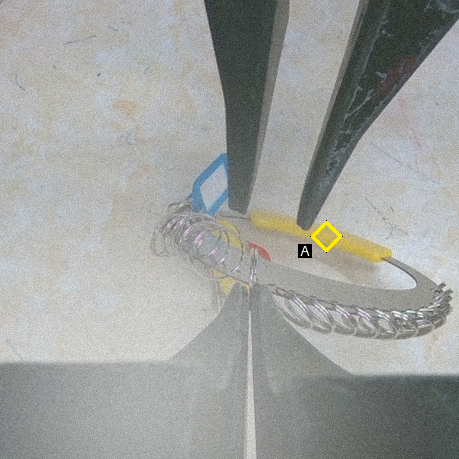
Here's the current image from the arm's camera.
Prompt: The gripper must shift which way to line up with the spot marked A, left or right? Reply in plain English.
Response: Right, I think.

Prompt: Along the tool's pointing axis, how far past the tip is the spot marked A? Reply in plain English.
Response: Approximately 2.6 inches.

